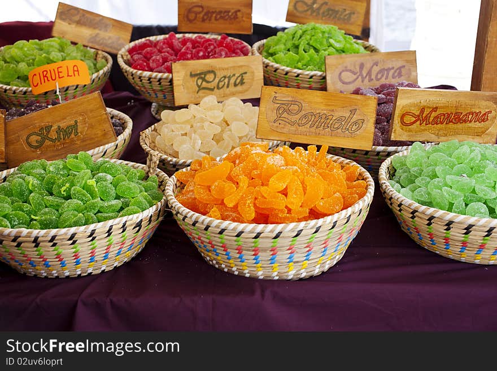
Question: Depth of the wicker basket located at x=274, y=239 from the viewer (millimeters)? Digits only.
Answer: 1158

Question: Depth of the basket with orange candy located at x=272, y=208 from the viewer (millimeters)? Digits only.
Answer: 1205

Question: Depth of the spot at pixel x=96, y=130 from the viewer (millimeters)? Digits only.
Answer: 1522

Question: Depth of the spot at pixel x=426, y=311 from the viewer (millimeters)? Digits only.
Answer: 1222

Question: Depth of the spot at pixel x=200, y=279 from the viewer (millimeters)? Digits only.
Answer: 1246

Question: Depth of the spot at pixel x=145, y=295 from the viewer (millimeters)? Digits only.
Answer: 1208

